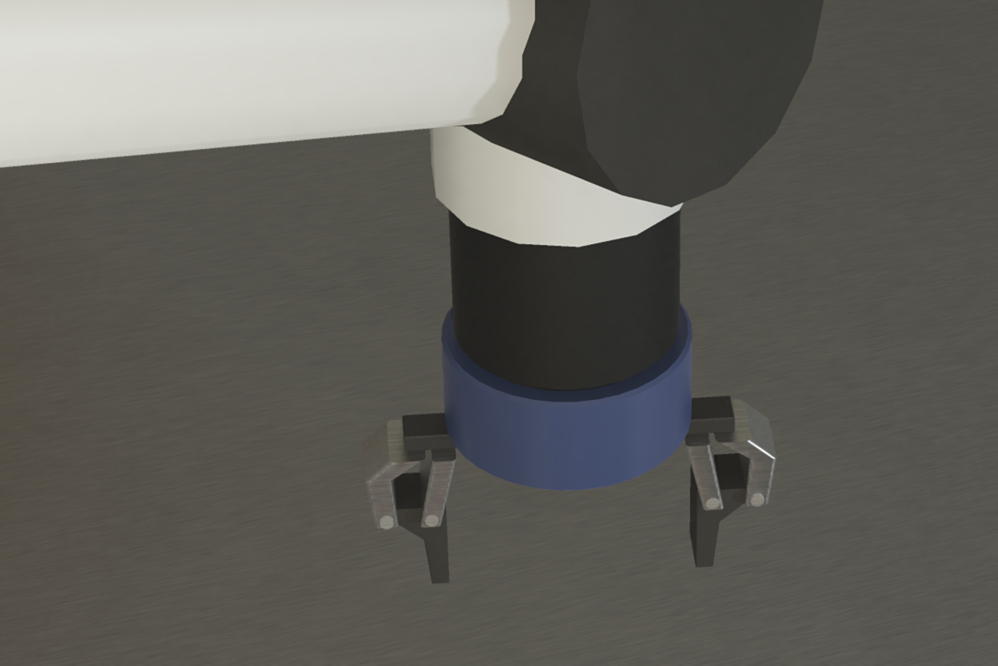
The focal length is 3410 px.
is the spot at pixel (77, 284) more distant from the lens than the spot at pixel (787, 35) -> Yes.
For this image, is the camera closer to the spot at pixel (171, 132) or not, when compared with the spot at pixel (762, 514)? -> Yes.
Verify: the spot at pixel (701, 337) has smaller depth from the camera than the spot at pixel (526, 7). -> No.
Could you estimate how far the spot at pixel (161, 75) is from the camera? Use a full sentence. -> The camera sees the spot at pixel (161, 75) at a depth of 880 millimetres.
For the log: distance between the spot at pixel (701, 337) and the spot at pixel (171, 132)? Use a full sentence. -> In the real scene, the spot at pixel (701, 337) and the spot at pixel (171, 132) are separated by 1269 millimetres, point to point.
